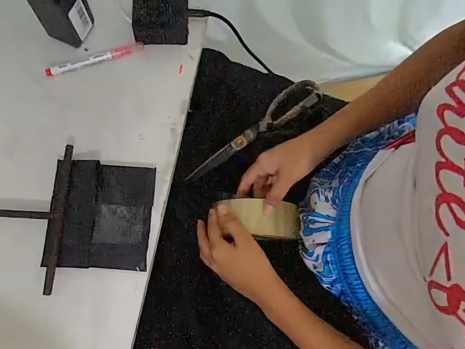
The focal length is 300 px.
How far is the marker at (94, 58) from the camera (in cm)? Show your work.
Edges: (44, 73), (142, 46)
Actual size across the view ~ 14.4 cm
Size in the image = sqrt((142 - 44)**2 + (73 - 46)**2) = 102 px
Distance = focal length * actual size / size in the image = 300 * 14.4 / 102 = 42.4 cm
